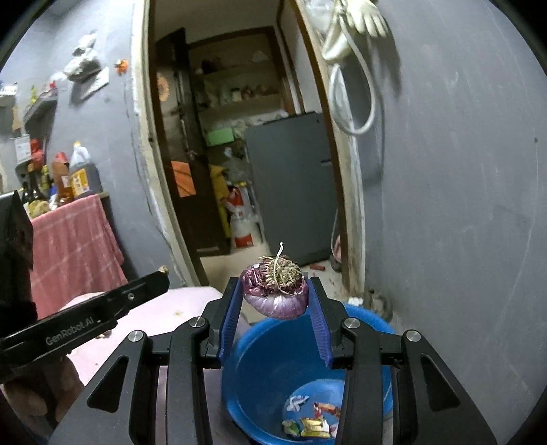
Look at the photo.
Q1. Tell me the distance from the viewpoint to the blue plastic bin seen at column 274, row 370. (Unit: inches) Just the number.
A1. 14.5

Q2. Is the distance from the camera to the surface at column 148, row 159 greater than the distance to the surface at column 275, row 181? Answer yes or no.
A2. No.

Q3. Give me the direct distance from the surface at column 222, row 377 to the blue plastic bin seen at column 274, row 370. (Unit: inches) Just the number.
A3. 6.2

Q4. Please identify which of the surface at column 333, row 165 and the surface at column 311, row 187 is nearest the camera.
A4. surface at column 333, row 165

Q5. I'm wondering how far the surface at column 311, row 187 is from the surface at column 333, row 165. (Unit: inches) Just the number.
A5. 11.4

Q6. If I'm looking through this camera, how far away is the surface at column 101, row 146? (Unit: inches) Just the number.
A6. 23.1

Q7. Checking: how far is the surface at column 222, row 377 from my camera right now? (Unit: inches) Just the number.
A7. 9.9

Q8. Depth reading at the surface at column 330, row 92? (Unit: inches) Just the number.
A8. 19.6

